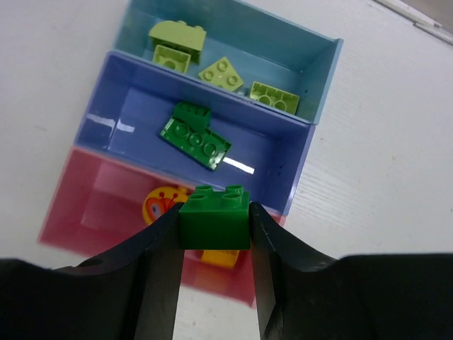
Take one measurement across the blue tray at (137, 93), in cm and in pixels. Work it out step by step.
Physical size ≈ 16.4 cm
Opposite edges: (92, 96), (301, 170)
Size in pixels = sqrt((301 - 92)^2 + (170 - 96)^2) = 222 px
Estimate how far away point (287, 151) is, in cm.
25.1
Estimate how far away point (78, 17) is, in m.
0.271
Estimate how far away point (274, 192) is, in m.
0.251
